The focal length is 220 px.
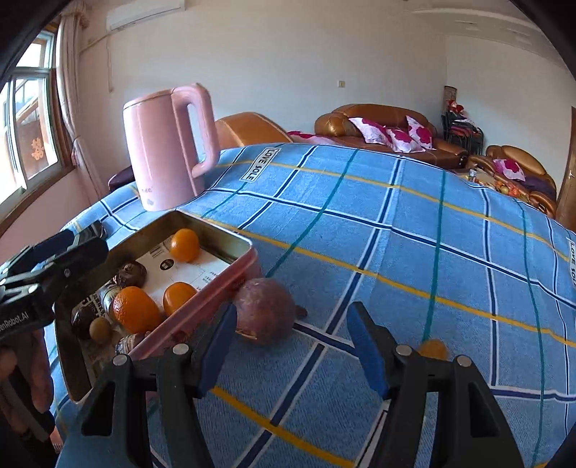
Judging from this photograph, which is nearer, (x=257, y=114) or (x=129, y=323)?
(x=129, y=323)

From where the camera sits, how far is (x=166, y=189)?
335mm

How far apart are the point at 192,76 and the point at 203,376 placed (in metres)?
2.385

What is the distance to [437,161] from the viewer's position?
2.018 m

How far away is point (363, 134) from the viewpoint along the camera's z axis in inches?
75.51

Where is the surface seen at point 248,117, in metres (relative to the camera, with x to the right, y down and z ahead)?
(-0.244, -0.752, 1.104)

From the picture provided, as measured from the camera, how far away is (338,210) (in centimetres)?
28.1

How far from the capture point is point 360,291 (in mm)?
188

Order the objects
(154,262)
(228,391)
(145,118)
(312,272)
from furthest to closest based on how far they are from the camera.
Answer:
(145,118)
(154,262)
(312,272)
(228,391)

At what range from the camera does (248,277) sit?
6.87 inches

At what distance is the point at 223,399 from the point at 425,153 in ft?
9.006

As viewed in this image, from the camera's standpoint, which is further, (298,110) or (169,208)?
(298,110)

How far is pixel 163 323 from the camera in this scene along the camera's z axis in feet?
0.388

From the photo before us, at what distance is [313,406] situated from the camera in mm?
115

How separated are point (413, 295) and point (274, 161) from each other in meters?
0.313

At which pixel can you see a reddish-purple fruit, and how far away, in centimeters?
(266, 311), 13.4 centimeters

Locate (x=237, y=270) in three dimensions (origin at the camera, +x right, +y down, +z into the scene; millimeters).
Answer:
(-40, 17, 162)

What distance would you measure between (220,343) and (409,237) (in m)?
0.231

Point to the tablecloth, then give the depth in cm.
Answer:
(413, 223), 24.3 cm
